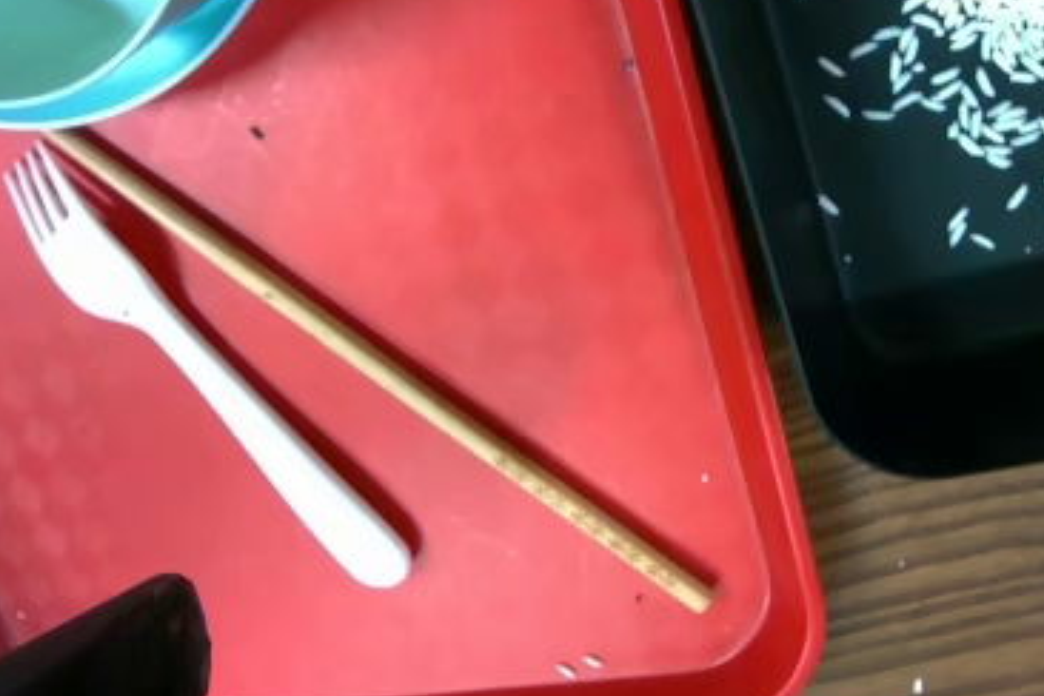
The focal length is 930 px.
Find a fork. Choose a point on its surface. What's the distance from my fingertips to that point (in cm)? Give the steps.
Where the fingertips would meet: at (645, 625), depth ~ 9.5 cm
Fork: at (95, 269), depth ~ 24.8 cm
Forward = object depth - fingertip depth = 24.8 - 9.5 = 15.3 cm
Right of the fingertips ~ -14.9 cm
Down from the fingertips ~ -3.9 cm
Straight-line distance = sqrt(forward**2 + right**2 + down**2) = sqrt(15.3**2 + (-14.9)**2 + (-3.9)**2) = 21.7 cm
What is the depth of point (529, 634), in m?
0.28
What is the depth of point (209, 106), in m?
0.24
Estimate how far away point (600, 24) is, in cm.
21.2
